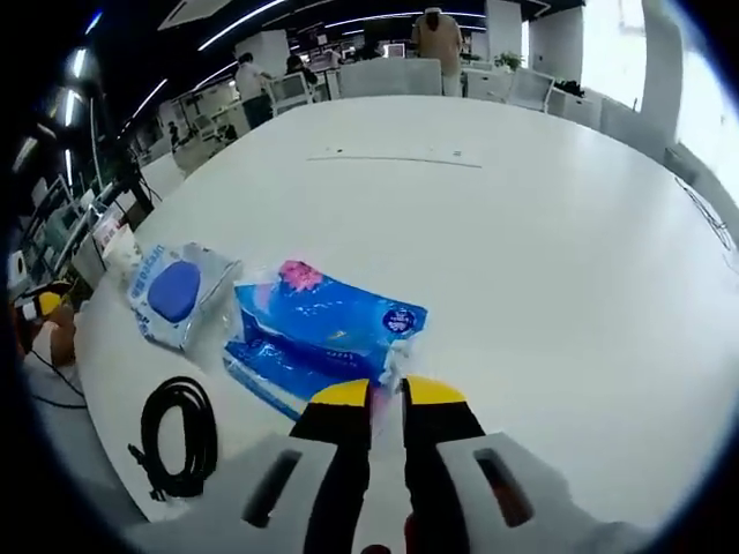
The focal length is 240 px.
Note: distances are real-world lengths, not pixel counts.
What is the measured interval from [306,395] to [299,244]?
0.15 meters

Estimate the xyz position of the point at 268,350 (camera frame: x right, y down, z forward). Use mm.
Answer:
(-80, 57, 154)

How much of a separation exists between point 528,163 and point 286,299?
0.40 meters

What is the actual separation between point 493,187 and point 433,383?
0.26 meters

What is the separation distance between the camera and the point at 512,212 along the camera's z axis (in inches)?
9.42

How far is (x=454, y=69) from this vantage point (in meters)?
1.83

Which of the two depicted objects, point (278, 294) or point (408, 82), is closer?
point (278, 294)

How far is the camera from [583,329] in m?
0.14

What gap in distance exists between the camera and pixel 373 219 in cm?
25.0

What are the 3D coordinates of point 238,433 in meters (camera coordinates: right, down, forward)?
(-0.101, 0.116, 0.122)

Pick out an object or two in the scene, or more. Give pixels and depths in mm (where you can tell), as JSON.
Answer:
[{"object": "tissue pack", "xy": [314, 329], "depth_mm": 145}, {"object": "wet wipes pack", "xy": [176, 294], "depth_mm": 198}, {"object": "black cable coil", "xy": [180, 433]}, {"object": "white table", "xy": [520, 231], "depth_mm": 220}]

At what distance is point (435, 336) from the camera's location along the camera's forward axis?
16.2 cm

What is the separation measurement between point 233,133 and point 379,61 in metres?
3.85

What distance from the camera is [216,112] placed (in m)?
2.97

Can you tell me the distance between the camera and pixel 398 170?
1.043 ft

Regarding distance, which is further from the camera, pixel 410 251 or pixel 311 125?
pixel 311 125

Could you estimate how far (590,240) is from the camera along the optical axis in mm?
202

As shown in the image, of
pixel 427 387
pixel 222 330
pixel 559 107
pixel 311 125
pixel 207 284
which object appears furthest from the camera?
pixel 559 107
